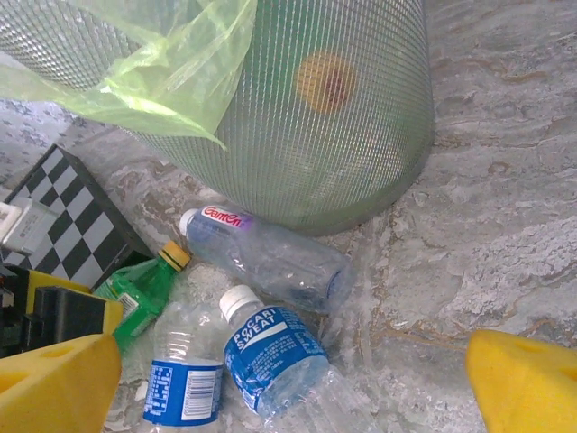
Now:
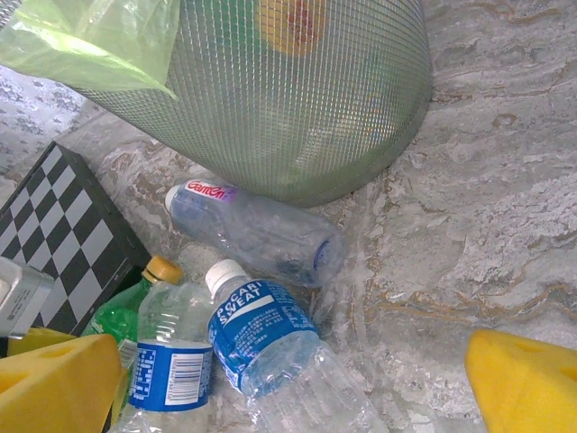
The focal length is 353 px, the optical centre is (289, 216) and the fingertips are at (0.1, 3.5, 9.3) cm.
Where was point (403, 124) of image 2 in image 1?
[409, 167]
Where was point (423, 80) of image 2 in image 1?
[427, 128]
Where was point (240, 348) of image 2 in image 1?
[257, 373]
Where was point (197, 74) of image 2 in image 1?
[242, 126]
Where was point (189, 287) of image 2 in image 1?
[201, 308]
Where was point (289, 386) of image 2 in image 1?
[305, 409]
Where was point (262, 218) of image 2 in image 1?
[279, 248]
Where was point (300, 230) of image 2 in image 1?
[315, 261]
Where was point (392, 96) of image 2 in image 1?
[402, 144]
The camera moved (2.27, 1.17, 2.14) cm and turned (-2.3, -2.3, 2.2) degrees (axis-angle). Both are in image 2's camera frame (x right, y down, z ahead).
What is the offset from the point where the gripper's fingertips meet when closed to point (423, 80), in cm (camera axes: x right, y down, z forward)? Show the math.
Same point in image 1: (427, 128)
Lens distortion: small
Without the rotation = (427, 128) rotated by (2.3, 2.3, -2.2) degrees = (441, 105)
Parallax in y = 105 − 80 = 25 px
Pixels from centre = 105 − 216 = -111 px
Depth = (focal length × move down − pixels from centre × move ahead) ÷ parallax = (353 × 1.17 − (-111) × 2.14) ÷ 25 = (413.01 − (-237.54)) ÷ 25 = 650.55 ÷ 25 = 26.0 cm
Right of the camera = (x − centre x) × depth ÷ focal length = (423 − 289) × 26.0 ÷ 353 = 9.9 cm
Down from the camera = (y − centre y) × depth ÷ focal length = (80 − 216) × 26.0 ÷ 353 = -10.0 cm
From the fingertips = (right, down, depth) − fingertips = (9.9, -10.0, 26.0) − (0.1, 3.5, 9.3) = (9.8, -13.5, 16.7) cm
If I closed now, would that point be between the fingertips? no
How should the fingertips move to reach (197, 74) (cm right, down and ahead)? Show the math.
Same point in image 1: (242, 126)
Lens distortion: small
Without the rotation = (242, 126) rotated by (2.3, 2.3, -2.2) degrees = (252, 113)
Parallax in x = 252 − 197 = 55 px
Pixels from centre = 252 − 289 = -37 px
Depth = (focal length × move right − pixels from centre × move ahead) ÷ parallax = (353 × 2.27 − (-37) × 2.14) ÷ 55 = (801.31 − (-79.18)) ÷ 55 = 880.49 ÷ 55 = 16.0 cm
Right of the camera = (x − centre x) × depth ÷ focal length = (197 − 289) × 16.0 ÷ 353 = -4.2 cm
Down from the camera = (y − centre y) × depth ÷ focal length = (74 − 216) × 16.0 ÷ 353 = -6.4 cm
From the fingertips = (right, down, depth) − fingertips = (-4.2, -6.4, 16.0) − (0.1, 3.5, 9.3) = (-4.3, -9.9, 6.7) cm
If I closed now, would that point be between the fingertips? no
